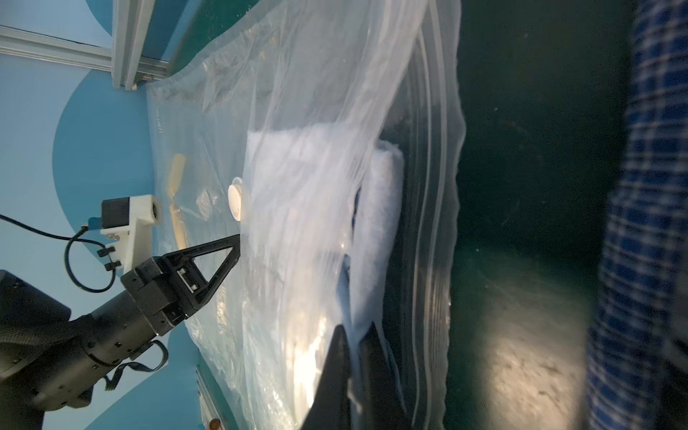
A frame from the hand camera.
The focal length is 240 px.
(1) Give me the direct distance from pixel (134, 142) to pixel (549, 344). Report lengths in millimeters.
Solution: approximately 740 millimeters
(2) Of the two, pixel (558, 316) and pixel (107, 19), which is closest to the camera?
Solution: pixel (558, 316)
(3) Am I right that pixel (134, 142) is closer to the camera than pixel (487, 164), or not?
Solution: no
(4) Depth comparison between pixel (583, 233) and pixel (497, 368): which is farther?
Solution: pixel (497, 368)
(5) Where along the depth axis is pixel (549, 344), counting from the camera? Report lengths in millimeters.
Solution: approximately 94 millimeters
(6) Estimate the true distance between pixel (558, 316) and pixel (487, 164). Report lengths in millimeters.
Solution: approximately 61 millimeters
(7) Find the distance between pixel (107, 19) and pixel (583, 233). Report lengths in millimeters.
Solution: approximately 649 millimeters
